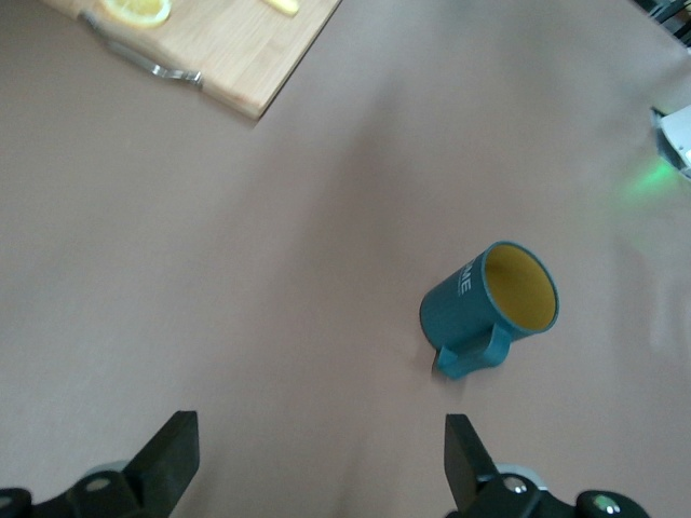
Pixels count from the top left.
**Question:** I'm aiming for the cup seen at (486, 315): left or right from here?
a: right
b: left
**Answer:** a

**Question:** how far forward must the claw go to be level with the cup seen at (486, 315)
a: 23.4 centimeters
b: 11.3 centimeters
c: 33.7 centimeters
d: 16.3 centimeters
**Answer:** d

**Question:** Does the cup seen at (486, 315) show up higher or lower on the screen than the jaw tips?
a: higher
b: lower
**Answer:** a

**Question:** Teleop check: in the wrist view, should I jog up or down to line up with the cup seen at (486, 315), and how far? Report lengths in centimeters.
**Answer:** 0.8 centimeters up

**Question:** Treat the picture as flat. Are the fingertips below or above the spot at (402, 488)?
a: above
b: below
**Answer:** a

